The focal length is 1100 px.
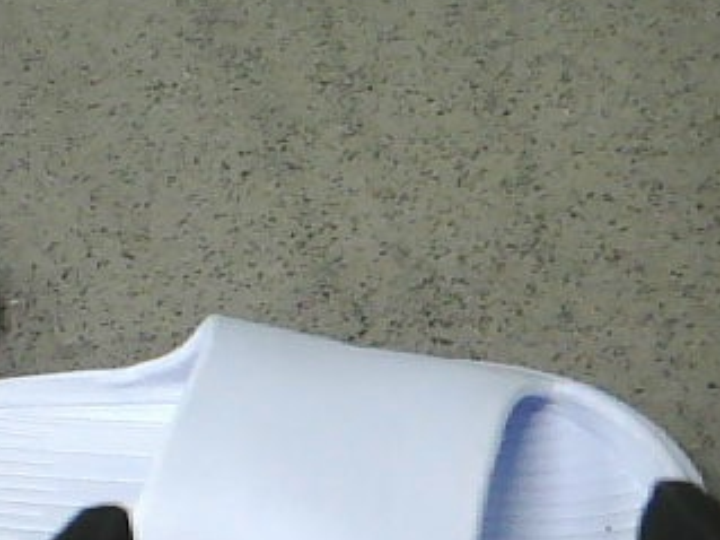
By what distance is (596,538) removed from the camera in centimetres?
25.4

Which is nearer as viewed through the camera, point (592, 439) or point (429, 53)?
point (592, 439)

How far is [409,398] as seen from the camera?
26.0 centimetres

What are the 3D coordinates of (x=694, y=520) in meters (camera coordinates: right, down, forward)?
(0.031, 0.023, 0.102)

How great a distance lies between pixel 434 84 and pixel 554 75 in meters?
0.045

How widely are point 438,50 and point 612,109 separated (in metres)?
0.080

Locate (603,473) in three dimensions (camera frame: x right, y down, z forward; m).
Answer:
(0.058, 0.048, 0.262)

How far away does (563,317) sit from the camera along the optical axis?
0.319 meters

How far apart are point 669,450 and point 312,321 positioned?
0.130 m

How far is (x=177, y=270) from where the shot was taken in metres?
0.383

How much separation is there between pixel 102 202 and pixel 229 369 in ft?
0.582

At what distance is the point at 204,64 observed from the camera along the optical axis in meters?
0.464

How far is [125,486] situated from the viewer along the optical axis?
298mm

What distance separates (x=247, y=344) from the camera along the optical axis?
27.4 cm

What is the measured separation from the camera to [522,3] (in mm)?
424

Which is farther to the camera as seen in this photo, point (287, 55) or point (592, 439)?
point (287, 55)

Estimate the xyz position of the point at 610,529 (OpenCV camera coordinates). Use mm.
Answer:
(58, 60, 253)

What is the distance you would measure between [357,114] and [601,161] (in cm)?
9.9

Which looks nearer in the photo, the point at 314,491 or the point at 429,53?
the point at 314,491

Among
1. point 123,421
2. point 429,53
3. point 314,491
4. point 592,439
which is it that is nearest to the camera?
point 314,491

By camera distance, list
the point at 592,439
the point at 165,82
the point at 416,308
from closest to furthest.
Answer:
the point at 592,439
the point at 416,308
the point at 165,82

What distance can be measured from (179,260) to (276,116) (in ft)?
0.244

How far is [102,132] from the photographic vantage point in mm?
453
